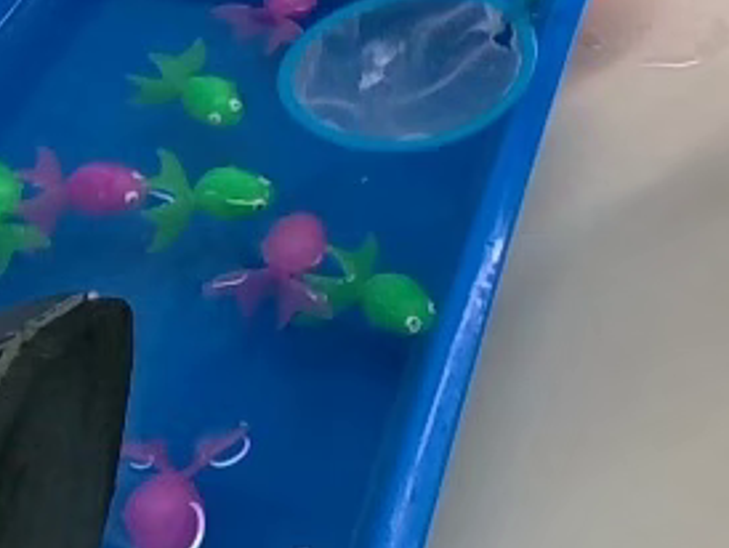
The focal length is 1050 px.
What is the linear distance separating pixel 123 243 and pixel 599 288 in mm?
144

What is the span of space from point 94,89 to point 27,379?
28.5cm

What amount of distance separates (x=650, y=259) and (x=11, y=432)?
0.959 feet

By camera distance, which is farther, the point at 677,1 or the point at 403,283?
the point at 677,1

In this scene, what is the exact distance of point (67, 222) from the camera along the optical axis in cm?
31.0

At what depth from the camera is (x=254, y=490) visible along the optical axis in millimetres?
263

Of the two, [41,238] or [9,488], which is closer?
[9,488]

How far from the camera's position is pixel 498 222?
258mm

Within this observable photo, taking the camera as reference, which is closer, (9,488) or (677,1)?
(9,488)

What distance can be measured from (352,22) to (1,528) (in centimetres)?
27.4

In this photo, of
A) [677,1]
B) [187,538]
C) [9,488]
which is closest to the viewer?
[9,488]

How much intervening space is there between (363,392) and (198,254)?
0.213 ft

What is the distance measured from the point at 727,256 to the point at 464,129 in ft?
0.366

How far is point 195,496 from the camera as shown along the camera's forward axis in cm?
25.9

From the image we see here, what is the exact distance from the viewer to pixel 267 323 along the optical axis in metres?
0.293

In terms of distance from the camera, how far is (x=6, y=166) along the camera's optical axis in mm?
317

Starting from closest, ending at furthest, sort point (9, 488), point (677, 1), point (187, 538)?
point (9, 488) < point (187, 538) < point (677, 1)

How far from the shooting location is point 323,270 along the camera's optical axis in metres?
0.307

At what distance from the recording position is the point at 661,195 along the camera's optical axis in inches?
14.18

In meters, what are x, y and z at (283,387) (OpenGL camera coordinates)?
(-0.021, -0.030, -0.281)

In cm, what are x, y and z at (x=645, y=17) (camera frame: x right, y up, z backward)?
(11.7, 10.7, -42.9)

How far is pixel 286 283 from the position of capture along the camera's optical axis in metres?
0.301

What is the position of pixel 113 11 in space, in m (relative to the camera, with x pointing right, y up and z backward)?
(-0.086, 0.090, -0.367)
